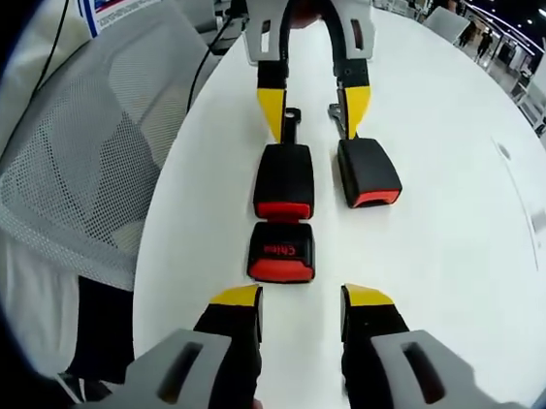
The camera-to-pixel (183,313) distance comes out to 0.153 m.
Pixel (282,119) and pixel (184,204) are 0.131 m apart.
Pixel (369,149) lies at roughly 0.186 m from the camera.
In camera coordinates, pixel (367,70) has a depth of 0.123 m.
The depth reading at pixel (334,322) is 0.145 m.
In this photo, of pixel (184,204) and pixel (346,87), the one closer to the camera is pixel (346,87).
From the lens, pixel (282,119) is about 0.157 m away.
